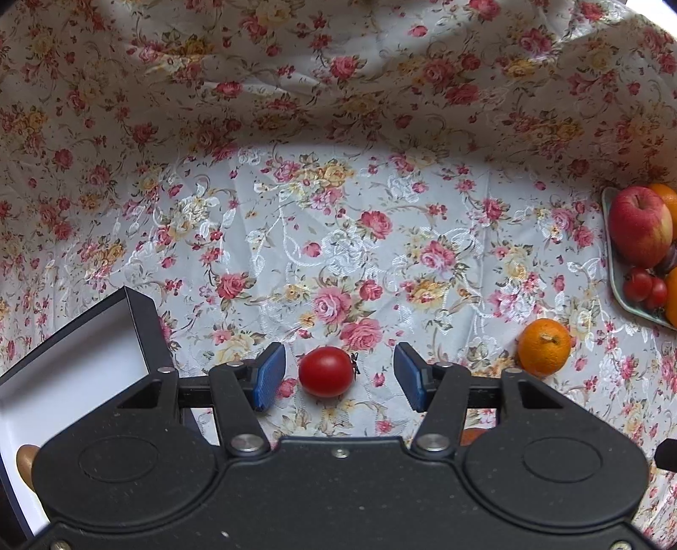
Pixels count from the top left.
<question>If the image were flipped so that up becomes down, which side of the cherry tomato at pixel (326, 371) would the small orange at pixel (545, 347) be on, left or right?</question>
<answer>right</answer>
<question>Numbering the items starting from the image's left edge, which gets number 1, the cherry tomato at pixel (326, 371) or the small orange at pixel (545, 347)?</question>
<answer>the cherry tomato</answer>
